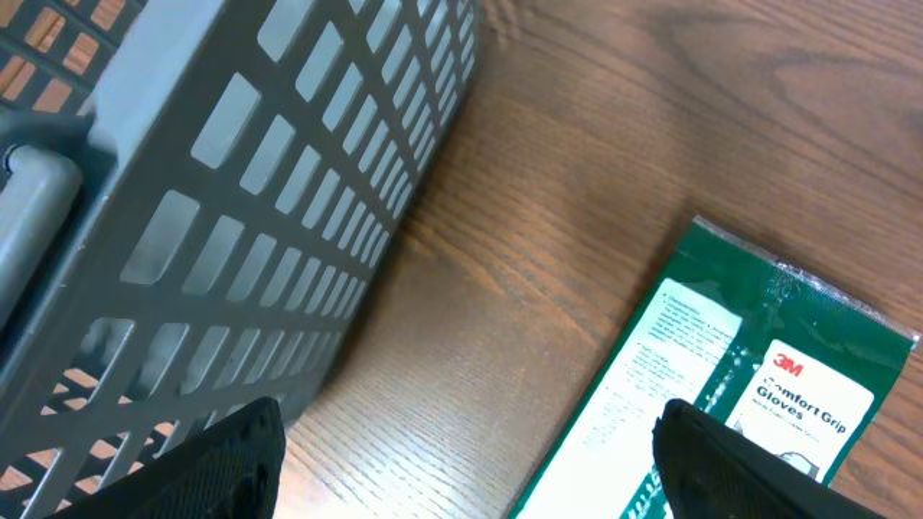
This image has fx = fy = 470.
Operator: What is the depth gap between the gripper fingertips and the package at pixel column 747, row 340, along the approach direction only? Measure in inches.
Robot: 6.3 in
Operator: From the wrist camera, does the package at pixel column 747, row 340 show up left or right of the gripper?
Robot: right
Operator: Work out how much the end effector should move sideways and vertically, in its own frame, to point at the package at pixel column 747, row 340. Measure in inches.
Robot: 6.7 in right, then 3.7 in down
